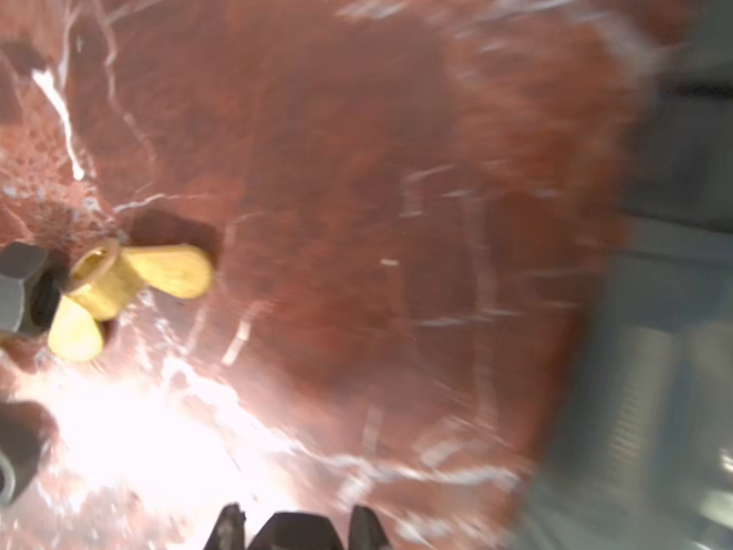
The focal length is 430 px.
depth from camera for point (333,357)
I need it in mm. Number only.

127

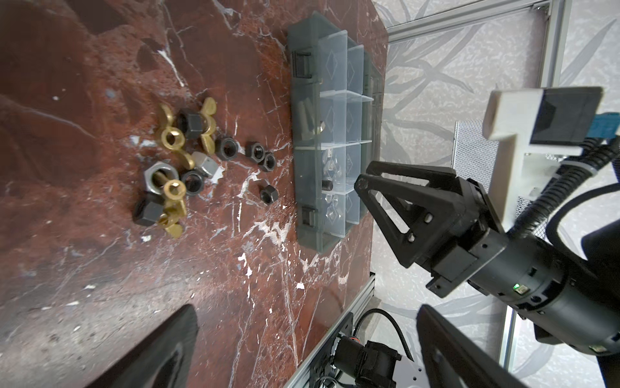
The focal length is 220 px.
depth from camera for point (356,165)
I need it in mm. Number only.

396

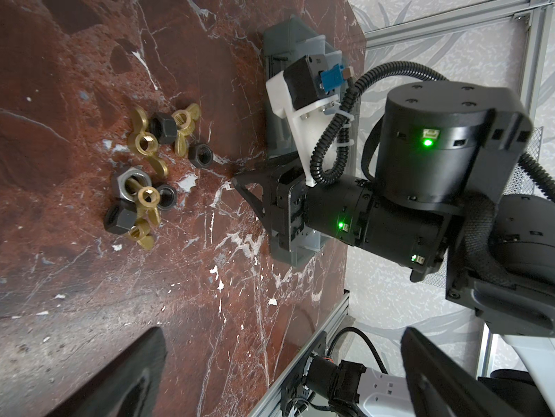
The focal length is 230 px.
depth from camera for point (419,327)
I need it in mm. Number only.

673

